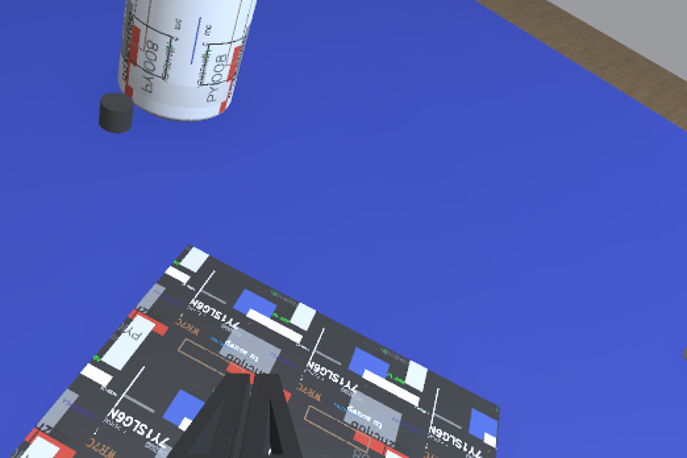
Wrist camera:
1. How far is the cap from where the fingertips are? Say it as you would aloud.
Two hundred four millimetres
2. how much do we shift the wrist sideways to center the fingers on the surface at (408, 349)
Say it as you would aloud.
Right: fifty-six millimetres
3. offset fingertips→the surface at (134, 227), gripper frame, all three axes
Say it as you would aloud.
Left: sixty-five millimetres / up: five millimetres / forward: one hundred thirty-seven millimetres
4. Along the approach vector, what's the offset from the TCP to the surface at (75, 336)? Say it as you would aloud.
Eighty-seven millimetres
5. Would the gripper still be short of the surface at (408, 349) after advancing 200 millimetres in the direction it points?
No
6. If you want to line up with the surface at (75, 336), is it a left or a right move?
Left
